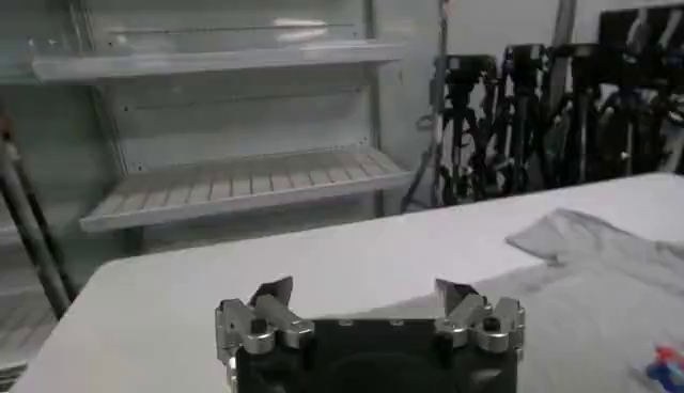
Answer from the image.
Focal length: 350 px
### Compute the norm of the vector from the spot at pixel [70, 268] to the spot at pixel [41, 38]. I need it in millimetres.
My estimate is 565 millimetres.

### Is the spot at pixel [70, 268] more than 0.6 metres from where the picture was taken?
yes

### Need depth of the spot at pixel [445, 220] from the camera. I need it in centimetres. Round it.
Around 64 centimetres.

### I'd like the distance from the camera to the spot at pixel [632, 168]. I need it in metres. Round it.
Roughly 1.37 metres.

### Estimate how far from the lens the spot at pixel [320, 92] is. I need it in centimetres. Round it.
Its depth is about 128 centimetres.

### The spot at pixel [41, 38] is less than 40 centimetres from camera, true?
no

